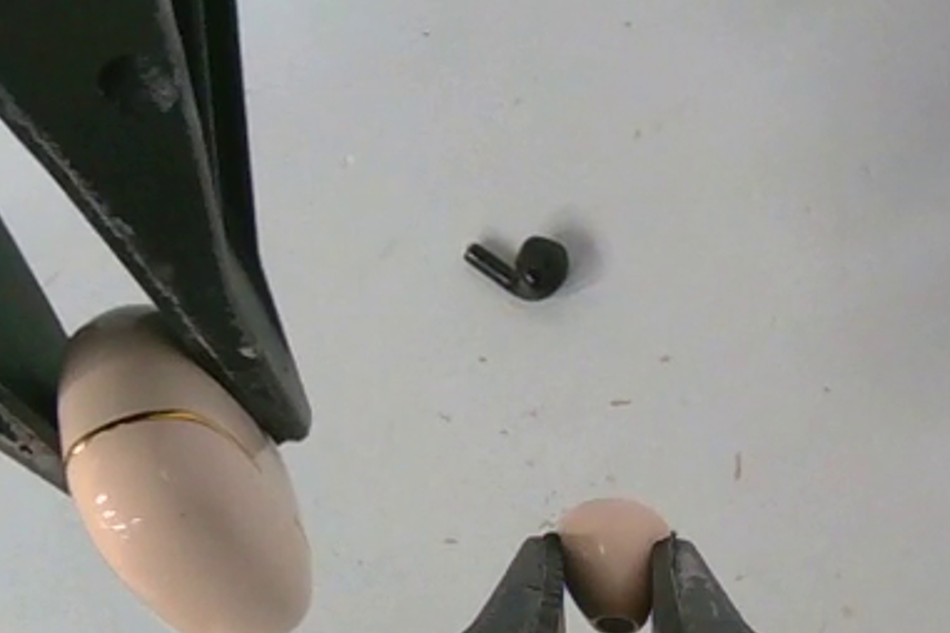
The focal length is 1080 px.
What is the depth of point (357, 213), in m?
0.32
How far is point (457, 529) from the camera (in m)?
0.31
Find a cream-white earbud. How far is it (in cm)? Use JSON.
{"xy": [178, 482], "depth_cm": 13.9}
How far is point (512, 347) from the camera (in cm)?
30.9
